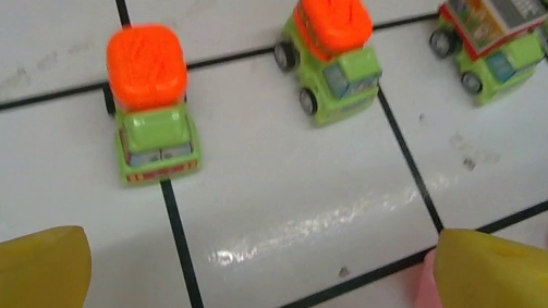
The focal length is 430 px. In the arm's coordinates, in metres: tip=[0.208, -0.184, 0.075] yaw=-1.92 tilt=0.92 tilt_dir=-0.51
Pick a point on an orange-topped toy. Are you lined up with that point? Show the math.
Orange-topped toy: pixel (157, 143)
Spot straight below the gripper: (221, 266)
Offset right in the picture ≈ -0.026 m
Offset up in the picture ≈ 0.035 m
Picture right, in the arm's axes = (cos(yaw), sin(yaw)) = (cos(-1.92), sin(-1.92)) = (-0.342, -0.940)
Picture up, in the arm's axes = (-sin(yaw), cos(yaw)) = (0.940, -0.342)
Move = offset right × picture right + offset up × picture up = -0.026 × (-0.342, -0.940) + 0.035 × (0.940, -0.342) = (0.042, 0.012) m
New position = tip + move = (0.208, -0.184) + (0.042, 0.012) = (0.250, -0.172) m
Length of the move = √(0.042² + 0.012²) = 0.044 m
Lined up (within 0.02 m)? 0.044 ≥ 0.02, so no
